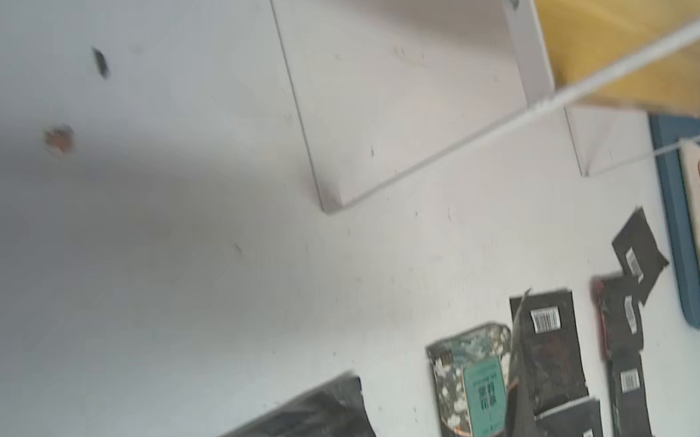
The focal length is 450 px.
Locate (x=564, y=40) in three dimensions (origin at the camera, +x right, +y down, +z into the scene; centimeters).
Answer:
(7.7, -6.1, 14.6)

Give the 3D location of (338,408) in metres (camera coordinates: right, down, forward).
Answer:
(-0.004, 0.101, 0.264)

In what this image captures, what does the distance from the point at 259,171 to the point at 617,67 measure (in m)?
0.20

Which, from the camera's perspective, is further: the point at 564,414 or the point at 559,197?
the point at 559,197

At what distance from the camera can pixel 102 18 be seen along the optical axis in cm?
25.0

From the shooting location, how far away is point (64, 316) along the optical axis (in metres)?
0.22

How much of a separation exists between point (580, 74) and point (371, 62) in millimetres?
202

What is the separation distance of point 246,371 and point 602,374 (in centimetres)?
33.9

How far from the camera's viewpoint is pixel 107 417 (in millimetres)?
221

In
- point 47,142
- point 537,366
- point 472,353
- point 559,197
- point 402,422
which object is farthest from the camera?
point 559,197

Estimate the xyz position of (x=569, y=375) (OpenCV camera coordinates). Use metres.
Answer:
(0.197, 0.134, 0.369)

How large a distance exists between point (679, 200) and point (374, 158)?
0.49m

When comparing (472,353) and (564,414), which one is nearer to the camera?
(472,353)

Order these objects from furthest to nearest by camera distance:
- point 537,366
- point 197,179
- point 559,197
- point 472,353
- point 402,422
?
point 559,197, point 537,366, point 472,353, point 402,422, point 197,179

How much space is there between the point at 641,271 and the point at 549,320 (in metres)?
0.20

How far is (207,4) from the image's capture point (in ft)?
0.91

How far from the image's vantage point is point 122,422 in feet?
0.73

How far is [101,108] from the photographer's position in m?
0.24

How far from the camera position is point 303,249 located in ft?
0.91

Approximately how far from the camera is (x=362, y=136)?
1.023 ft

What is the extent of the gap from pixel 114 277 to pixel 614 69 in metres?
0.22

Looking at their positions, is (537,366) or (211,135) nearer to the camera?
(211,135)

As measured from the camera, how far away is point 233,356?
248mm
